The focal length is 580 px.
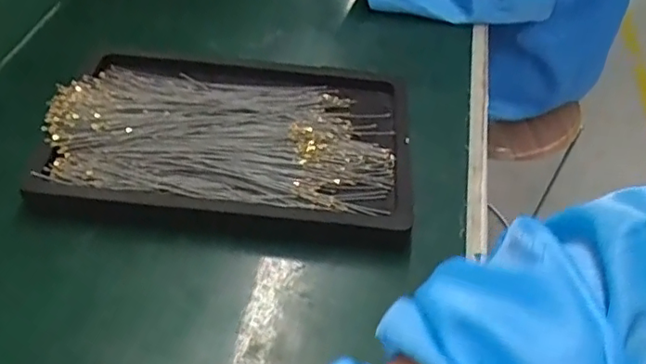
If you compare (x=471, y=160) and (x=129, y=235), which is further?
(x=471, y=160)

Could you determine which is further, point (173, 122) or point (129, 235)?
point (173, 122)

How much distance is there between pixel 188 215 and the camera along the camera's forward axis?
0.36m

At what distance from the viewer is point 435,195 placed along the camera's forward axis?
41.3 centimetres

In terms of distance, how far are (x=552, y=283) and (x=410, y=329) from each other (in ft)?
0.19

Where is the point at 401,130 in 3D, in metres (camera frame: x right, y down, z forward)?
(0.060, -0.039, 0.441)

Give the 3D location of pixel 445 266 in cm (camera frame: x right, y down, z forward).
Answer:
(5.1, 3.5, 24.3)

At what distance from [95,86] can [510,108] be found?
2.289 ft

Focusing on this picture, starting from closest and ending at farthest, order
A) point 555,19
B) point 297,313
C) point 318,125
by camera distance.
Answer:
point 297,313 < point 318,125 < point 555,19

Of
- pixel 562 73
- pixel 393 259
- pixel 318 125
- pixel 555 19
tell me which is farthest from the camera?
pixel 562 73

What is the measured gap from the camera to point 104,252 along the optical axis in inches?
14.20

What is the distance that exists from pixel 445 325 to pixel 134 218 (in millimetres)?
229

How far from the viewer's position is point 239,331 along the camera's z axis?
333 mm

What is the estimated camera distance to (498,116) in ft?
3.13

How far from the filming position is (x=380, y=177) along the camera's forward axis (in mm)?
403

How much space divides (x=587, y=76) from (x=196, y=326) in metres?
0.86

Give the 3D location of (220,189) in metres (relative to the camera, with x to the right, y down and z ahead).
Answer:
(-0.067, 0.005, 0.379)

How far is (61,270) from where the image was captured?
35.0cm

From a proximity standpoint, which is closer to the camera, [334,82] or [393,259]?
[393,259]

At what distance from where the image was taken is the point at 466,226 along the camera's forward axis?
40.1cm

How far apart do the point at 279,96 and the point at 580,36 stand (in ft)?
1.91

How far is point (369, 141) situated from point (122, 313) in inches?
8.08

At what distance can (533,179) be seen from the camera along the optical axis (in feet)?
5.24
